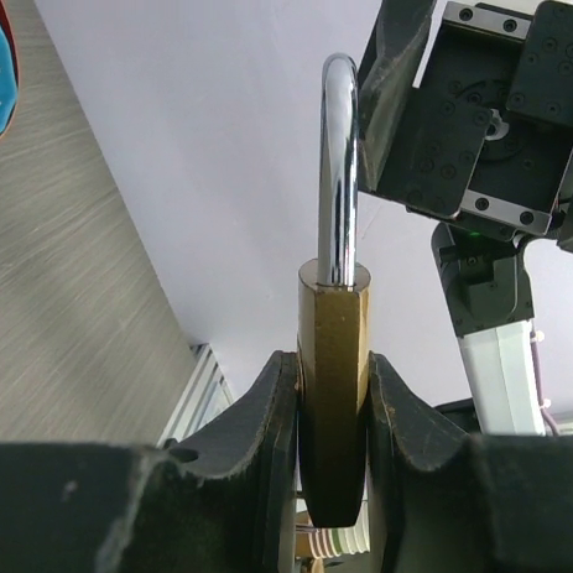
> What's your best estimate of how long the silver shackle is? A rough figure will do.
2 inches
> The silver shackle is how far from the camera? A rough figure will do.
4 inches
